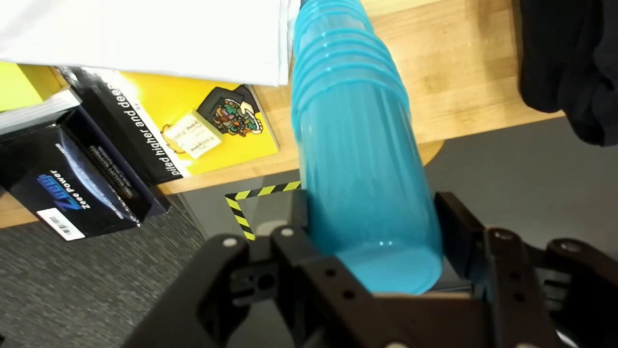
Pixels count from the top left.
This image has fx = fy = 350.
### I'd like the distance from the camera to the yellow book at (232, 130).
445 millimetres

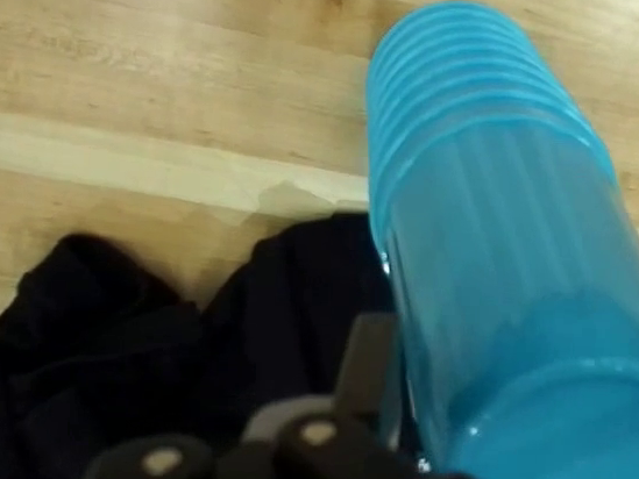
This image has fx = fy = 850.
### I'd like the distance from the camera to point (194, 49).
357 millimetres

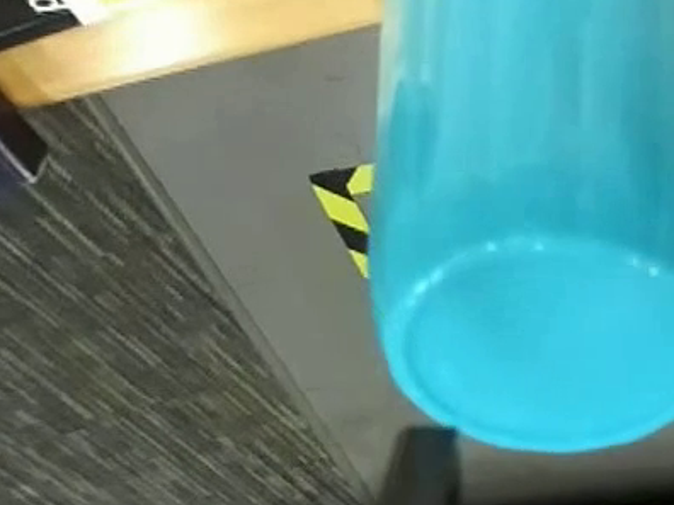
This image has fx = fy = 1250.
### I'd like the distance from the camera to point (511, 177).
170 millimetres

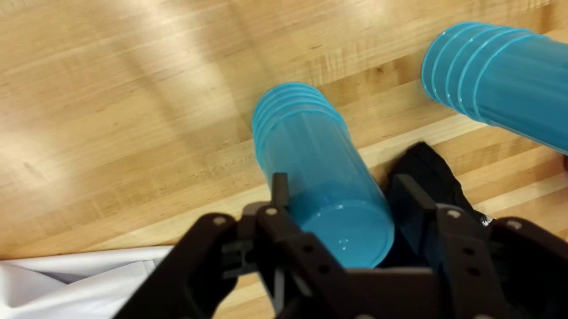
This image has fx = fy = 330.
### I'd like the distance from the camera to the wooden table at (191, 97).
276 millimetres

